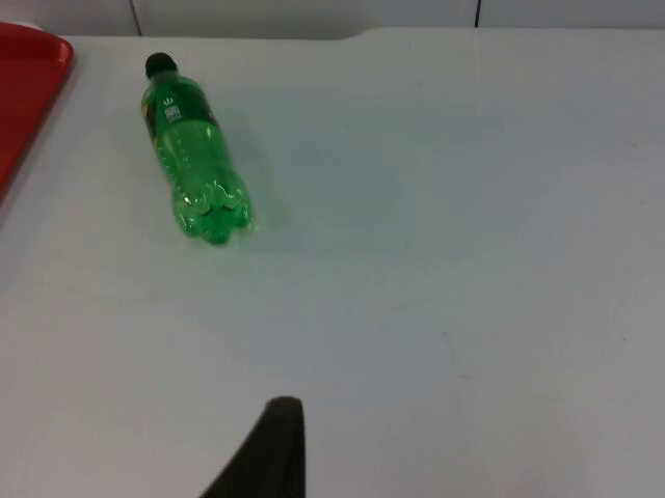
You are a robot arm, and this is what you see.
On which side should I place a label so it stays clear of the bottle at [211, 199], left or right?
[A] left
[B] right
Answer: B
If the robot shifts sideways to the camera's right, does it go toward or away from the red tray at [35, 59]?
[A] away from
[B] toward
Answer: A
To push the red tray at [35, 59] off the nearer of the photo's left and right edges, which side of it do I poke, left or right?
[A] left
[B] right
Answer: B
